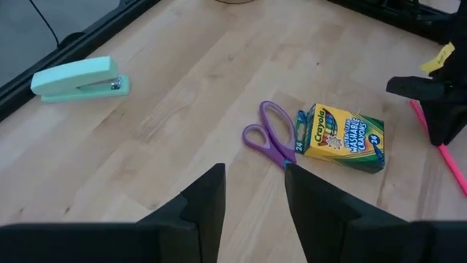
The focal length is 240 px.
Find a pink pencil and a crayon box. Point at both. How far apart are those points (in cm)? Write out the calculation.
Pink pencil: at (443, 149), depth ~ 34.1 cm
Crayon box: at (339, 135), depth ~ 31.5 cm
Offset in the image plane ~ 16.6 cm
Depth offset = 34.1 - 31.5 = 2.6 cm
Distance = sqrt(offset in the image plane**2 + depth offset**2) = sqrt(16.6**2 + 2.6**2) = 16.8 cm
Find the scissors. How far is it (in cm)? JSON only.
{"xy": [278, 150], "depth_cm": 32.1}
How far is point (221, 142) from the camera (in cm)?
32.8
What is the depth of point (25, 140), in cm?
31.2
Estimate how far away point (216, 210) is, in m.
0.08
